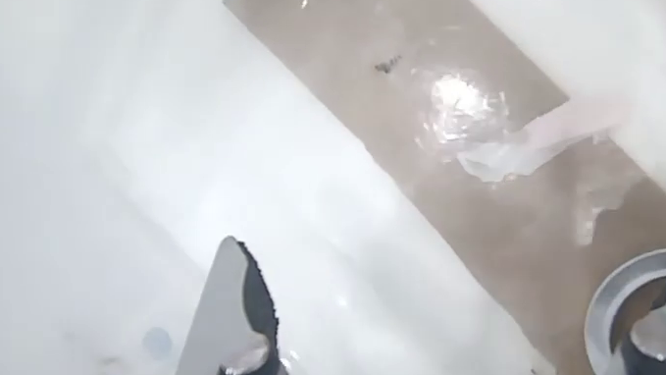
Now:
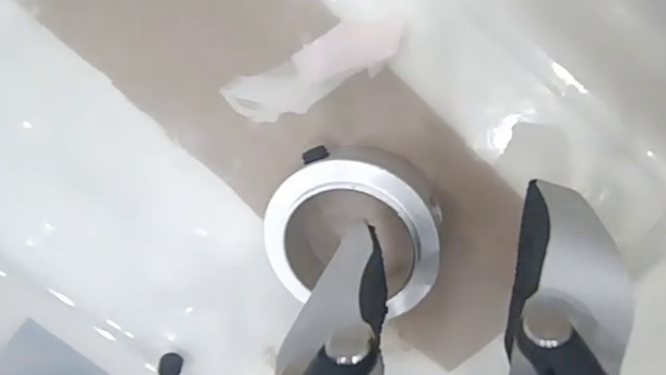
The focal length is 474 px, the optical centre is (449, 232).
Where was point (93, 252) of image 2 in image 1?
[308, 296]
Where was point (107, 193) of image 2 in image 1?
[335, 242]
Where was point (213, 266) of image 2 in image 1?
[413, 317]
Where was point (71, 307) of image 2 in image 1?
hidden
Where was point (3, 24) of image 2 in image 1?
[287, 99]
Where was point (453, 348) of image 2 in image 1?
out of view
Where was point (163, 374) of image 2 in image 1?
out of view
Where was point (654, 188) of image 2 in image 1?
out of view
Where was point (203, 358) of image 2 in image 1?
out of view
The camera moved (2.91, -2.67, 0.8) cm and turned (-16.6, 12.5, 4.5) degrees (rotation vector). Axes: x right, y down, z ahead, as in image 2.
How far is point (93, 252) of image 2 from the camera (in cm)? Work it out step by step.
In image 1: (308, 296)
Lens distortion: too large to triangulate
Estimated depth: about 15.2 cm
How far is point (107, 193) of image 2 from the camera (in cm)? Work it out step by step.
In image 1: (335, 242)
Lens distortion: too large to triangulate
Estimated depth: about 14.2 cm
